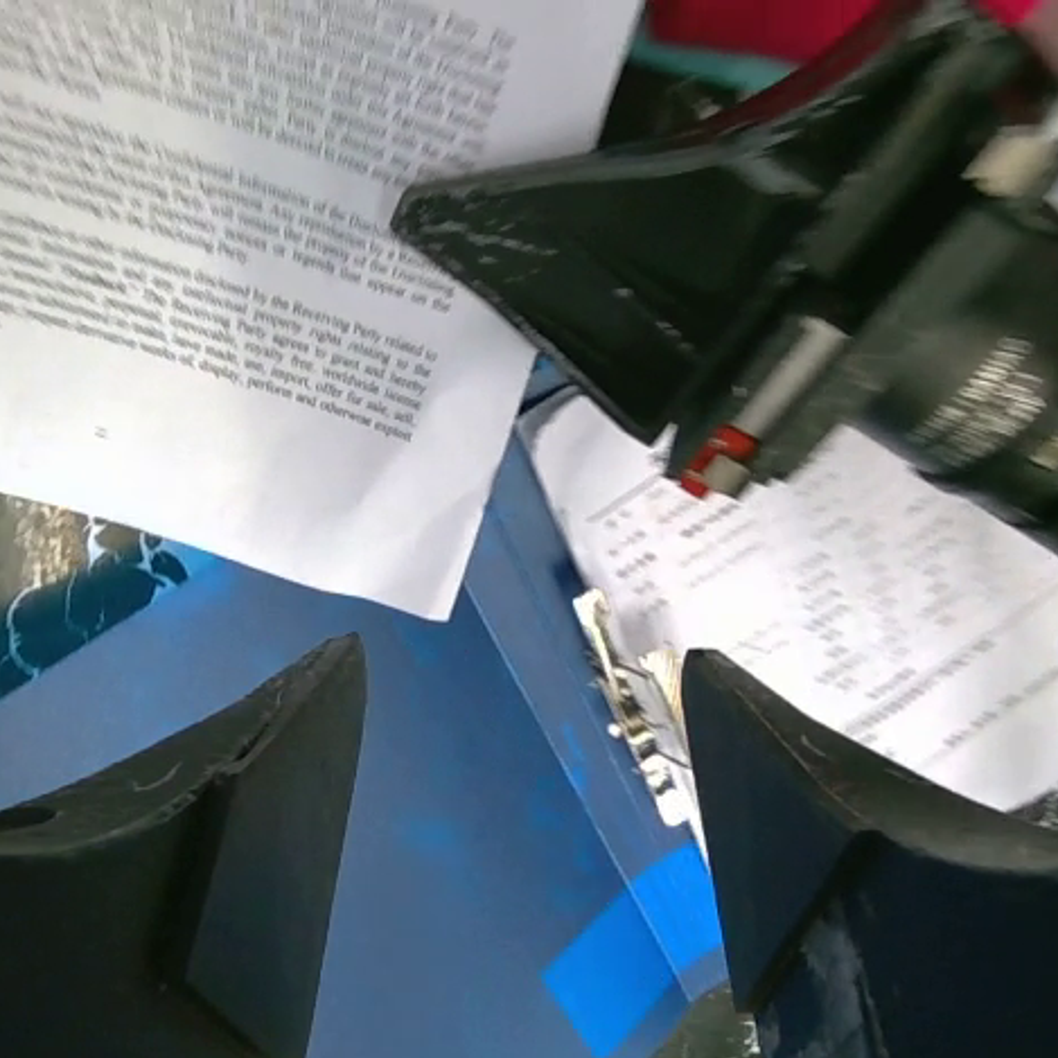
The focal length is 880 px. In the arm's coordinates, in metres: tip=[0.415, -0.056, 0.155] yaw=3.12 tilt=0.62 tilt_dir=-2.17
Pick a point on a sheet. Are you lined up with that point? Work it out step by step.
Sheet: at (118, 292)
Spot straight below the gripper: (385, 481)
Error right in the image ~ -0.064 m
Error up in the image ~ 0.053 m
Image right, in the arm's axes = (cos(yaw), sin(yaw)) = (cos(3.12), sin(3.12)) = (-1.000, 0.022)
Image up, in the arm's axes = (-sin(yaw), cos(yaw)) = (-0.022, -1.000)
Move = error right * image right + error up * image up = -0.064 * (-1.000, 0.022) + 0.053 * (-0.022, -1.000) = (0.063, -0.054) m
New position = tip + move = (0.415, -0.056) + (0.063, -0.054) = (0.478, -0.110) m
Distance to move = sqrt(0.063**2 + (-0.054)**2) = 0.083 m
Lined up (within 0.02 m)? 0.083 >= 0.02, so no
